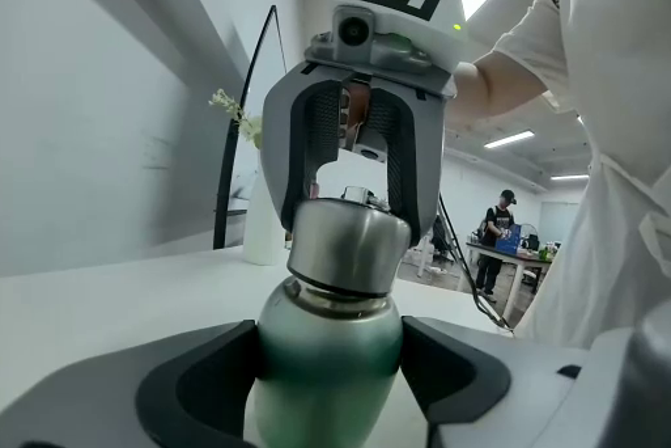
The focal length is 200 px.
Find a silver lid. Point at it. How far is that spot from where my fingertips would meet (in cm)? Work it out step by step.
Where the fingertips would meet: at (341, 310), depth ≈ 11.0 cm
Silver lid: at (348, 246), depth ≈ 7.8 cm
Forward = object depth − fingertip depth = 7.8 − 11.0 = -3.2 cm
Right of the fingertips ≈ 0.0 cm
Down from the fingertips ≈ -4.3 cm
Distance = √(forward² + right² + down²) = √((-3.2)² + 0.0² + (-4.3)²) = 5.4 cm
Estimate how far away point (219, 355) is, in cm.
6.3
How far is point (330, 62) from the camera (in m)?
0.106
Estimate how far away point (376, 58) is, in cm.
10.0
